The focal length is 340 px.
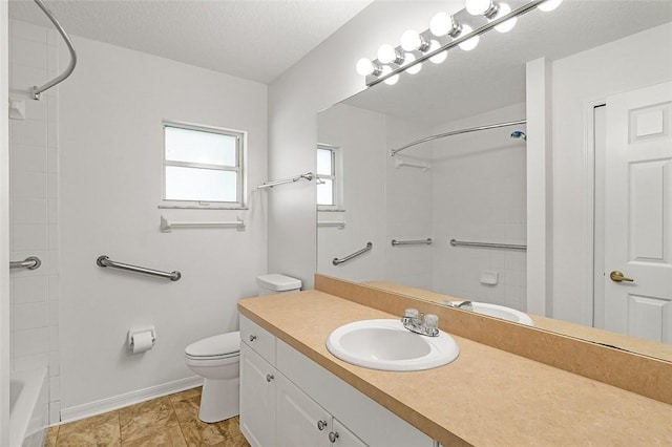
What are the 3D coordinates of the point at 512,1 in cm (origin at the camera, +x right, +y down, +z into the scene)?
(63, -79, 122)

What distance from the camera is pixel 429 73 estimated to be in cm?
154

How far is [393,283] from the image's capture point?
168cm

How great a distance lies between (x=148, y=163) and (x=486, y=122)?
215cm

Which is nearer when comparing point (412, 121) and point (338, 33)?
point (412, 121)

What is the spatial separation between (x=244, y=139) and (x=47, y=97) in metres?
1.23

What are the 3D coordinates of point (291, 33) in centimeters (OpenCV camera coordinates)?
(-28, -119, 214)

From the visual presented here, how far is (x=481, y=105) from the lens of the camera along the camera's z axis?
1318mm

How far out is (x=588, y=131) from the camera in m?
1.01

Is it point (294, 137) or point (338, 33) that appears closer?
point (338, 33)

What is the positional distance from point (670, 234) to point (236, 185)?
2.59 meters

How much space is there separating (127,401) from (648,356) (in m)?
2.74

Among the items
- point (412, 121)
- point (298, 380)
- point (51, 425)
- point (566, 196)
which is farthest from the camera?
point (51, 425)

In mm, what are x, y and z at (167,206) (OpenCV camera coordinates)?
(-1190, -122, 2420)

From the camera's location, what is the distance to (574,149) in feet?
3.43

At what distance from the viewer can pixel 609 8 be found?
0.98m

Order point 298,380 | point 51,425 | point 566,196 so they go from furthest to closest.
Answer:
point 51,425 > point 298,380 > point 566,196

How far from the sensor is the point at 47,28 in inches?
80.0

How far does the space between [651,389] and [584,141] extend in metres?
0.69

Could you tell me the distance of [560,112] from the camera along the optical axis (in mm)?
1087

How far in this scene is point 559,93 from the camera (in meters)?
1.09

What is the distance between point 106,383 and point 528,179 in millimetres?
2674

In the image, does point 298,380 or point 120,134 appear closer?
point 298,380
